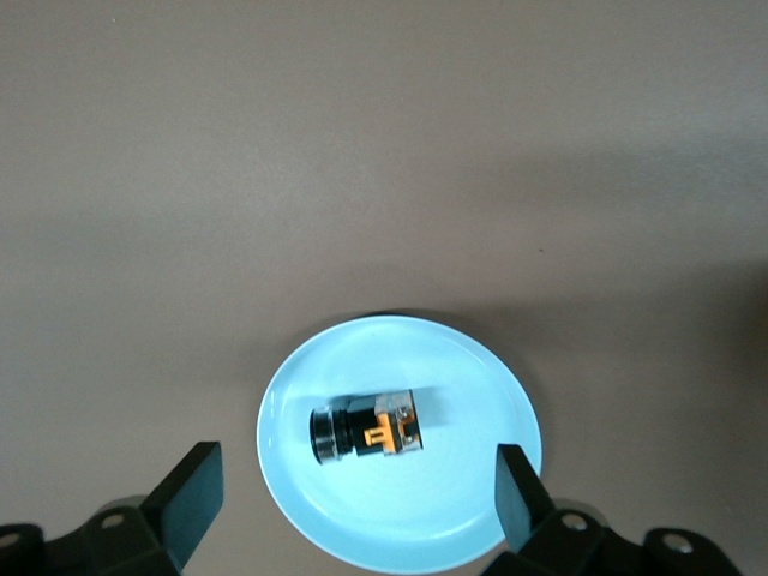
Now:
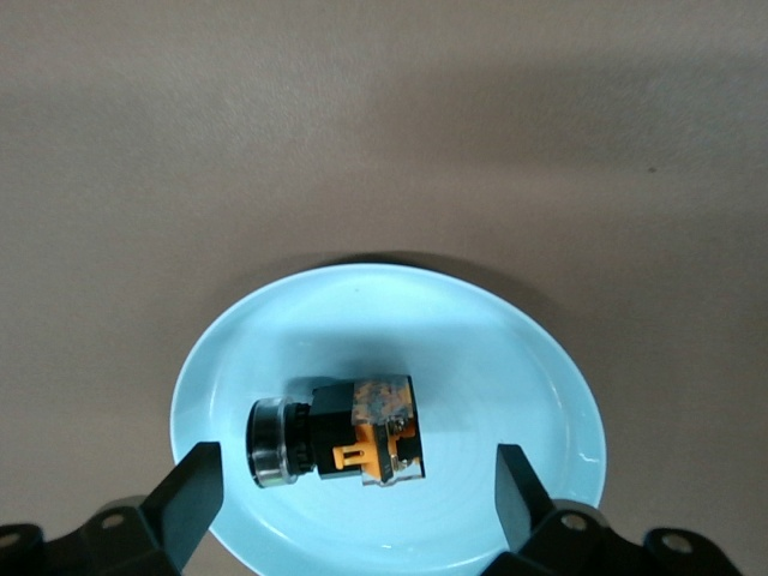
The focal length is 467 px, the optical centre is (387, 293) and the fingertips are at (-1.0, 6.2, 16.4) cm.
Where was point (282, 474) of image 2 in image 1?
[333, 454]
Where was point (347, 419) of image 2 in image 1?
[372, 412]
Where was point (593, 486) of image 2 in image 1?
[536, 459]
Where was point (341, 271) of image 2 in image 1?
[363, 322]
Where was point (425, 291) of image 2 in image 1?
[417, 331]
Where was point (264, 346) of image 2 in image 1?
[316, 375]
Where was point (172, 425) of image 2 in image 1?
[258, 429]
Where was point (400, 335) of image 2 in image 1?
[403, 361]
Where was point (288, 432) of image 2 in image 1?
[335, 426]
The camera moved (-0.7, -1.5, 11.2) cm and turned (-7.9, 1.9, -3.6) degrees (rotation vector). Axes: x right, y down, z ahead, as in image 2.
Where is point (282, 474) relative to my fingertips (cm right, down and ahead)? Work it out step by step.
Match in image 1: (333, 454)
Lens distortion: small
With the camera's turn undone = (333, 454) rotated by (7.9, -1.9, 3.6) degrees = (312, 381)
Disparity in y = 381 − 474 = -93 px
Pixels from centre = 381 − 293 = 88 px
Depth = (focal length × move down − pixels from centre × move ahead) / disparity = (467 × (-1.5) − 88 × 11.2) / (-93) = (-700.5 − 985.6) / (-93) = -1686.1 / (-93) = 18.1 cm
Right of the camera = (x − centre x) × depth / focal length = (282 − 387) × 18.1 / 467 = -4.1 cm
Down from the camera = (y − centre y) × depth / focal length = (474 − 293) × 18.1 / 467 = 7.0 cm
From the fingertips = (right, down, depth) − fingertips = (-4.1, 7.0, 18.1) − (-1.0, 6.2, 16.4) = (-3.1, 0.8, 1.7) cm
Is that point where the fingertips would close? no
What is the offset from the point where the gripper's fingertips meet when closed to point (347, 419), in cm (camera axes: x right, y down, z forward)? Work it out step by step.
Match in image 1: (372, 412)
Lens distortion: small
With the camera's turn undone = (372, 412) rotated by (7.9, -1.9, 3.6) degrees = (352, 344)
Disparity in y = 344 − 419 = -75 px
Pixels from centre = 344 − 293 = 51 px
Depth = (focal length × move down − pixels from centre × move ahead) / disparity = (467 × (-1.5) − 51 × 11.2) / (-75) = (-700.5 − 571.2) / (-75) = -1271.7 / (-75) = 17.0 cm
Right of the camera = (x − centre x) × depth / focal length = (347 − 387) × 17.0 / 467 = -1.5 cm
Down from the camera = (y − centre y) × depth / focal length = (419 − 293) × 17.0 / 467 = 4.6 cm
From the fingertips = (right, down, depth) − fingertips = (-1.5, 4.6, 17.0) − (-1.0, 6.2, 16.4) = (-0.5, -1.6, 0.6) cm
Is that point where the fingertips would close? maybe
